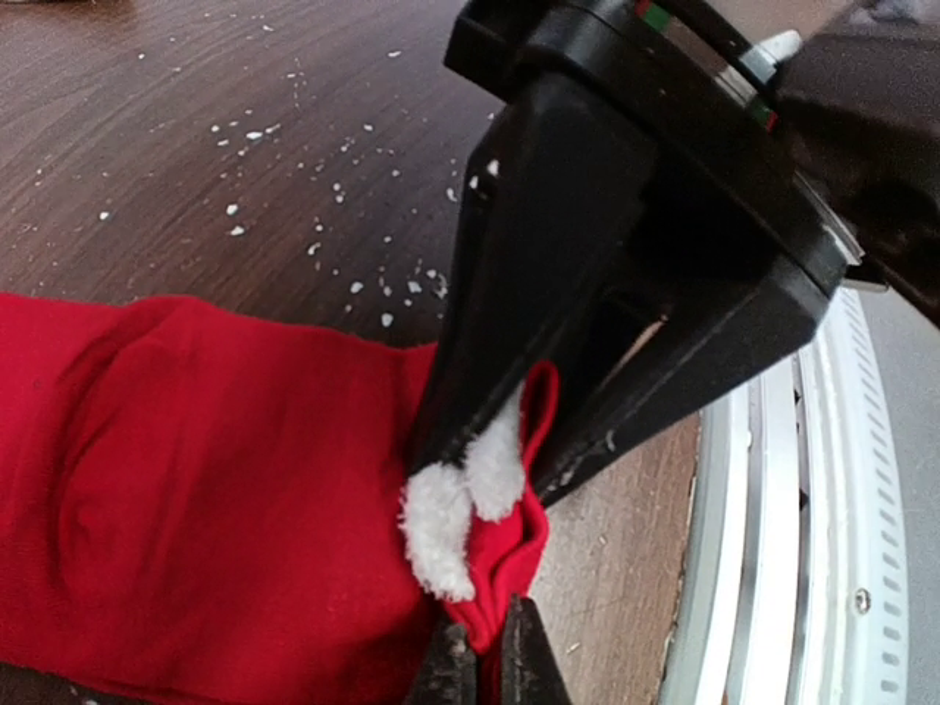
Tell me the horizontal and vertical moves to align the end effector with the sock at column 203, row 456. Report lengths in centimeters. Tell me briefly. Answer: Approximately 6.0 cm to the left and 3.1 cm up.
Estimate depth: the sock at column 203, row 456. Report lengths in centimeters. Tell me briefly. Answer: 9.1 cm from the camera.
